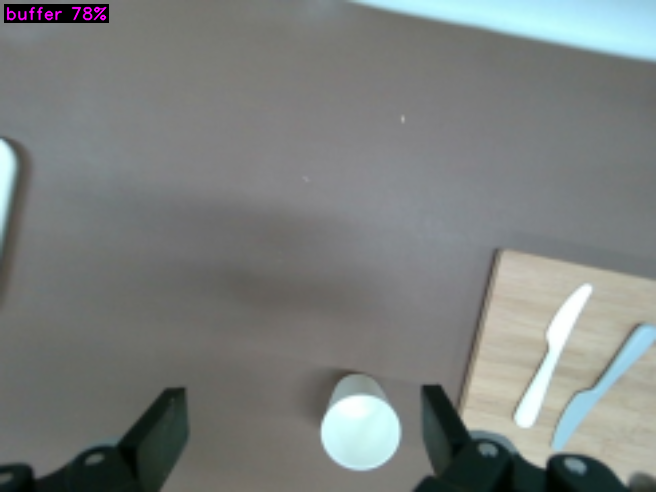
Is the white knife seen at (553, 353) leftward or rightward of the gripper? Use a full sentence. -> For alignment with the white knife seen at (553, 353), the direction of travel is right.
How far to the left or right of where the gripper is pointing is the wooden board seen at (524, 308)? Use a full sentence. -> Seen from the wrist camera, the wooden board seen at (524, 308) is offset from the fingertips by 22.6 cm to the right.
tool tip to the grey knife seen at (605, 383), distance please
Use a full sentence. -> Measured at the fingertips, my distance to the grey knife seen at (605, 383) is 42.2 cm.
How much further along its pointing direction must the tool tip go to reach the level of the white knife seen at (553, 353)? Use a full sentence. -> Depth-wise, along the approach, the white knife seen at (553, 353) lies in front of the fingers by 25.8 cm.
